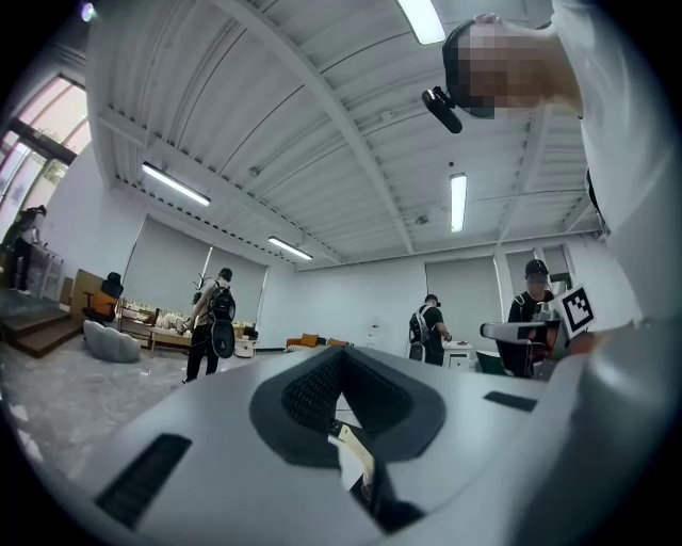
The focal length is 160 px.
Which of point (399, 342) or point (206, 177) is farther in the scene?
point (399, 342)

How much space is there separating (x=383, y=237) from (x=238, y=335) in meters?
4.142

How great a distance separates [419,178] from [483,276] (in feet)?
8.329

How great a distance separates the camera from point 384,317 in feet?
11.234

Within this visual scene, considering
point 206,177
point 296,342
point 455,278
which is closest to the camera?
point 206,177

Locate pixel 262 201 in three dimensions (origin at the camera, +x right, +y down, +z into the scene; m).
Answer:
(-1.285, -1.146, 2.382)

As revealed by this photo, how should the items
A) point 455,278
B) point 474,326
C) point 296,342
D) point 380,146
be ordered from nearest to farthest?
point 380,146
point 474,326
point 455,278
point 296,342

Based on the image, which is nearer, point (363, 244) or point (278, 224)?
point (278, 224)

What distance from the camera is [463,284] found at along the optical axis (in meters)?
2.896

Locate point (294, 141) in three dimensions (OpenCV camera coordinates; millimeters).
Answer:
(-499, -1403, 1436)

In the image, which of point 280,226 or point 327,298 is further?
point 327,298

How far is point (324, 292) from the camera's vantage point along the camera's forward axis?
174.76 inches

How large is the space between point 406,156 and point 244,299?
4641mm

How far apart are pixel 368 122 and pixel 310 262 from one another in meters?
4.128

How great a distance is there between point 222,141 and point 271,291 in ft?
12.877

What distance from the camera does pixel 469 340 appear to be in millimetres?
2514

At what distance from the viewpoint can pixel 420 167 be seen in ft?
5.321

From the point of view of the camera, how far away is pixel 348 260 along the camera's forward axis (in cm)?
422.0

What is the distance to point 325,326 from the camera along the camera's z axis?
4.060 metres

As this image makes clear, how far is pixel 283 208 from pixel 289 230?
0.485 m

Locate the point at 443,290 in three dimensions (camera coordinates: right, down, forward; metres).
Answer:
(2.183, 0.427, 3.061)

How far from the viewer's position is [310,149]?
1541mm

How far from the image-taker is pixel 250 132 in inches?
50.63
